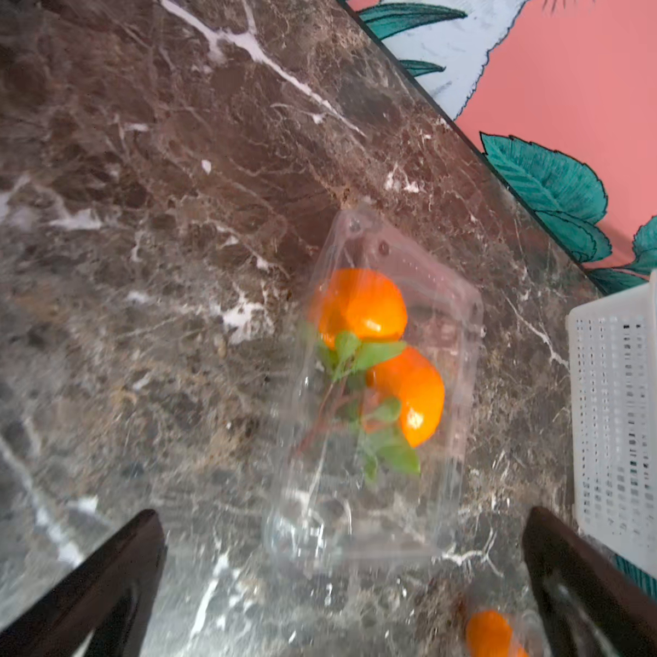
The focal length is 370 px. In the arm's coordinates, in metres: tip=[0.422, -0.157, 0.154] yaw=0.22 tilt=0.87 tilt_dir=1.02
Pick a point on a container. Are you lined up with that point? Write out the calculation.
Container: pixel (366, 494)
Spot straight below the gripper: (181, 443)
Error right in the picture ≈ 0.134 m
Error up in the picture ≈ -0.051 m
Picture right, in the arm's axes = (cos(yaw), sin(yaw)) = (cos(0.22), sin(0.22)) = (0.976, 0.218)
Picture up, in the arm's axes = (-sin(yaw), cos(yaw)) = (-0.218, 0.976)
Move = error right × picture right + error up × picture up = 0.134 × (0.976, 0.218) + (-0.051) × (-0.218, 0.976) = (0.142, -0.021) m
Goal = tip + move = (0.422, -0.157) + (0.142, -0.021) = (0.564, -0.178) m
Length of the move = √(0.142² + (-0.021)²) = 0.144 m
Lined up (within 0.02 m)? 0.144 ≥ 0.02, so no
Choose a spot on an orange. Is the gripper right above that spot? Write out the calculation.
Orange: pixel (405, 377)
Spot straight below the gripper: (181, 443)
Error right in the picture ≈ 0.119 m
Error up in the picture ≈ 0.032 m
Picture right, in the arm's axes = (cos(yaw), sin(yaw)) = (cos(0.22), sin(0.22)) = (0.976, 0.218)
Picture up, in the arm's axes = (-sin(yaw), cos(yaw)) = (-0.218, 0.976)
Move = error right × picture right + error up × picture up = 0.119 × (0.976, 0.218) + 0.032 × (-0.218, 0.976) = (0.109, 0.057) m
Goal = tip + move = (0.422, -0.157) + (0.109, 0.057) = (0.531, -0.100) m
Length of the move = √(0.109² + 0.057²) = 0.123 m
Lined up (within 0.02 m)? 0.123 ≥ 0.02, so no
